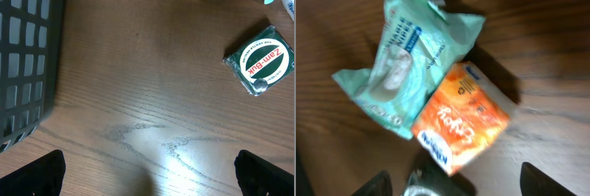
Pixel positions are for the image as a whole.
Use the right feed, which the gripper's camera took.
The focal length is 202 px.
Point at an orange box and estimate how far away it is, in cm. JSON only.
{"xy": [461, 118], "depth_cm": 13.4}
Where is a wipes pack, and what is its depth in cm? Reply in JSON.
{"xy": [409, 68], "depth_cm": 14.1}
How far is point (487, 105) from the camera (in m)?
0.126
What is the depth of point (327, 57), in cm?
23.2
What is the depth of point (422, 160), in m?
0.210
